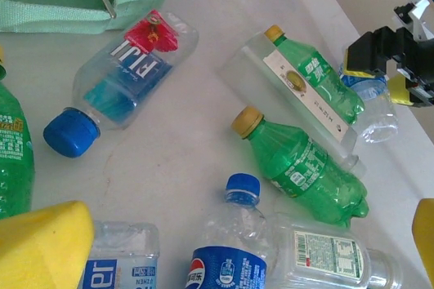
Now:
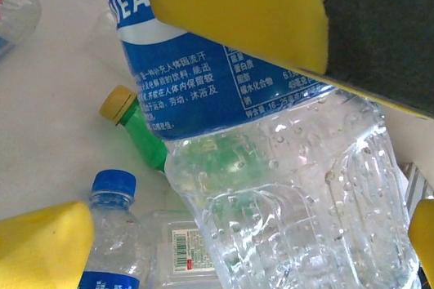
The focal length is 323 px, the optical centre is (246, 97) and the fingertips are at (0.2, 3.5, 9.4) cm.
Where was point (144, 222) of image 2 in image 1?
[271, 220]
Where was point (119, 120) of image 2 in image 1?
[247, 135]
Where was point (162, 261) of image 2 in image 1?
[287, 254]
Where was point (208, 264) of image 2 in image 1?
[321, 265]
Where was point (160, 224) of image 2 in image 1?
[285, 224]
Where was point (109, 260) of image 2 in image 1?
[250, 244]
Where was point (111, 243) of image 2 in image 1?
[250, 231]
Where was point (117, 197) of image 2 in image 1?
[248, 196]
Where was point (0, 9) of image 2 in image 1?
[177, 40]
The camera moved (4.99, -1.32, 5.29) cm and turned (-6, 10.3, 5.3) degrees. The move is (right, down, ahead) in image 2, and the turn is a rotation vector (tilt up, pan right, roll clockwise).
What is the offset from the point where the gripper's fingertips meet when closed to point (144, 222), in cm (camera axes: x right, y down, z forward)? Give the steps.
Same point in image 1: (271, 220)
Lens distortion: small
With the camera's turn undone = (271, 220) rotated by (6, -10.3, -5.3) degrees = (222, 182)
Disparity in x = 222 − 144 = 78 px
Pixels from centre = 222 − 246 = -24 px
Depth = (focal length × move right − pixels from centre × move ahead) / disparity = (323 × 4.99 − (-24) × 5.29) / 78 = (1611.77 − (-126.96)) / 78 = 1738.73 / 78 = 22.3 cm
Right of the camera = (x − centre x) × depth / focal length = (144 − 246) × 22.3 / 323 = -7.0 cm
Down from the camera = (y − centre y) × depth / focal length = (222 − 97) × 22.3 / 323 = 8.6 cm
Offset = (right, down, depth) − fingertips = (-7.0, 8.6, 22.3) − (0.2, 3.5, 9.4) = (-7.2, 5.1, 12.9) cm
Is that point where the fingertips would close? no
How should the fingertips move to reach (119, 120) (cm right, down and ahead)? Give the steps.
Same point in image 1: (247, 135)
Lens distortion: small
With the camera's turn undone = (247, 135) rotated by (6, -10.3, -5.3) degrees = (191, 104)
Disparity in x = 191 − 119 = 72 px
Pixels from centre = 191 − 246 = -55 px
Depth = (focal length × move right − pixels from centre × move ahead) / disparity = (323 × 4.99 − (-55) × 5.29) / 72 = (1611.77 − (-290.95)) / 72 = 1902.72 / 72 = 26.4 cm
Right of the camera = (x − centre x) × depth / focal length = (119 − 246) × 26.4 / 323 = -10.4 cm
Down from the camera = (y − centre y) × depth / focal length = (120 − 97) × 26.4 / 323 = 1.9 cm
Offset = (right, down, depth) − fingertips = (-10.4, 1.9, 26.4) − (0.2, 3.5, 9.4) = (-10.6, -1.6, 17.0) cm
Is that point where the fingertips would close? no
